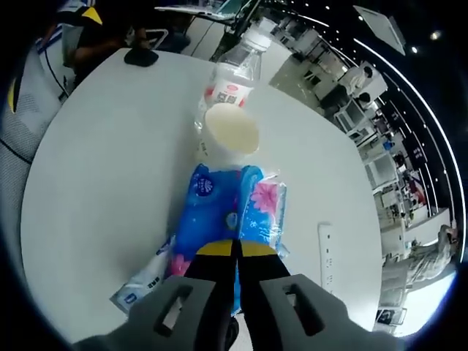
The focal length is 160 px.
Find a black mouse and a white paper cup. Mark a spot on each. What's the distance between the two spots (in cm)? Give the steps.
Black mouse: pixel (139, 56), depth ≈ 24.0 cm
White paper cup: pixel (229, 131), depth ≈ 16.5 cm
Offset across the image ≈ 33.2 cm
Depth offset = 24.0 − 16.5 = 7.5 cm
Total distance = √(offset across the image² + depth offset²) = √(33.2² + 7.5²) = 34.0 cm
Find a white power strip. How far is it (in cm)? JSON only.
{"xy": [324, 228], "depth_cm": 28.6}
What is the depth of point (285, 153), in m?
0.33
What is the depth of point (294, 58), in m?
4.28
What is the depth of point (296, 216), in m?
0.26
